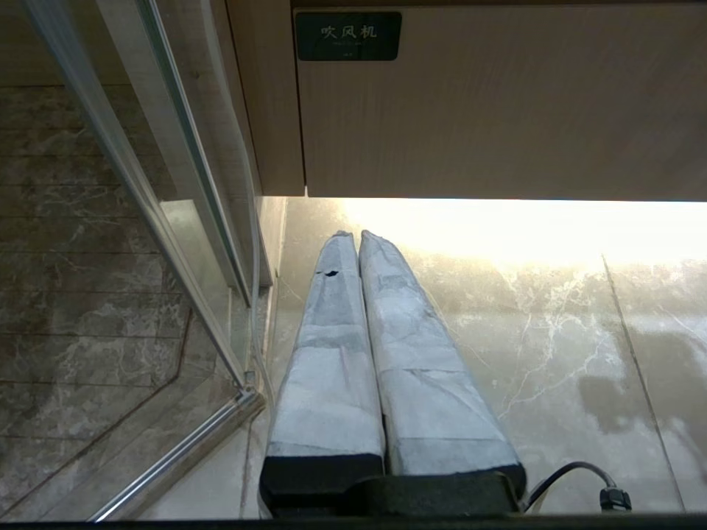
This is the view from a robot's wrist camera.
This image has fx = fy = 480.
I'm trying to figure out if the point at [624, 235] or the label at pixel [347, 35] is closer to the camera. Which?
the label at pixel [347, 35]

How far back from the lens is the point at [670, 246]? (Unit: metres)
about 0.809m

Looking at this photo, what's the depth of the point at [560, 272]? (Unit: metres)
about 0.777m

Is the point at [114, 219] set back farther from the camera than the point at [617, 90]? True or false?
true

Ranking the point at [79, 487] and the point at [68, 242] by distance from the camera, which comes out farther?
the point at [68, 242]

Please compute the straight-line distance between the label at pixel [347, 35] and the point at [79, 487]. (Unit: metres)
about 0.606m

